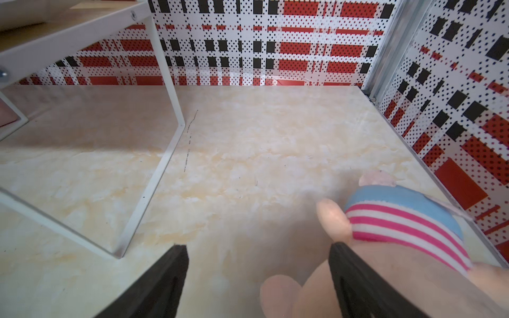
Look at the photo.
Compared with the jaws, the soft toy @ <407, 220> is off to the right.
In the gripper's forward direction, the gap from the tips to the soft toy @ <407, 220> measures 3 centimetres.
